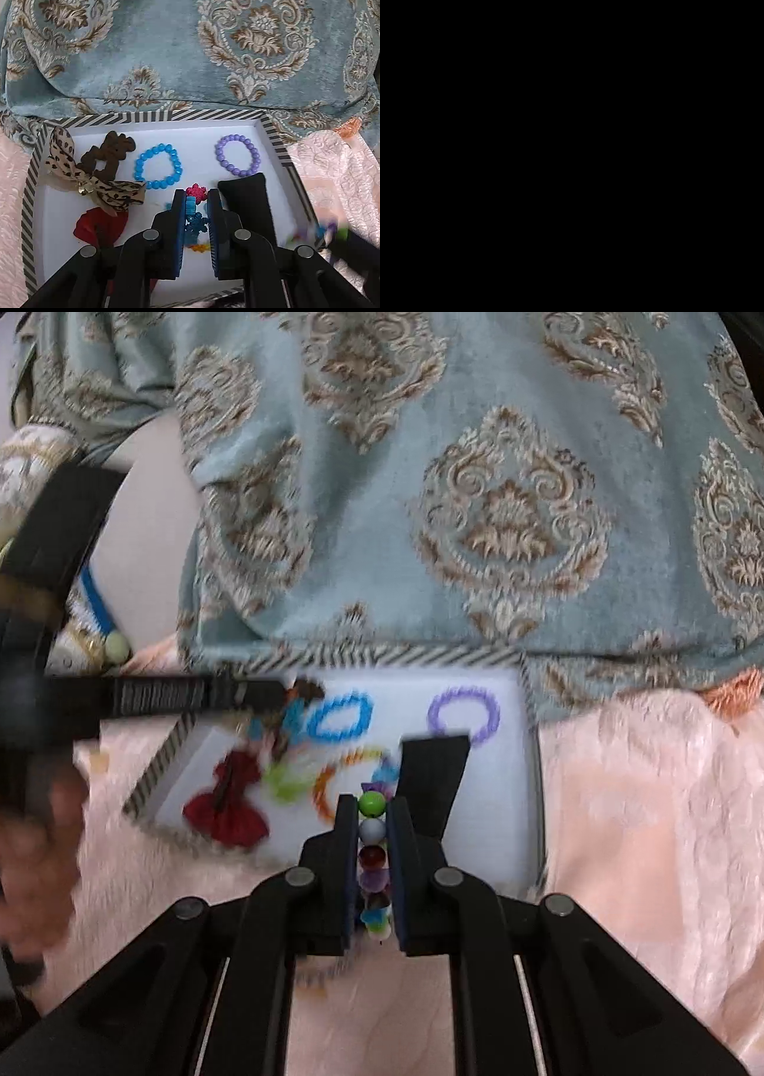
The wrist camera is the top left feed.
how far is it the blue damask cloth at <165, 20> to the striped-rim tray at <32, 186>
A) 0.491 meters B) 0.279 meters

B

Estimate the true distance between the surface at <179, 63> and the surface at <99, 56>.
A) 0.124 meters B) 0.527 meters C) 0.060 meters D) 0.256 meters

A

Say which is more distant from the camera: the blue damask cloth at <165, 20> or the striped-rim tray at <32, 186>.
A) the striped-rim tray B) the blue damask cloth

B

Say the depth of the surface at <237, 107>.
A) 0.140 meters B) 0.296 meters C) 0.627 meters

B

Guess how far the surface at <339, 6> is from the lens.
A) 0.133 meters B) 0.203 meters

B

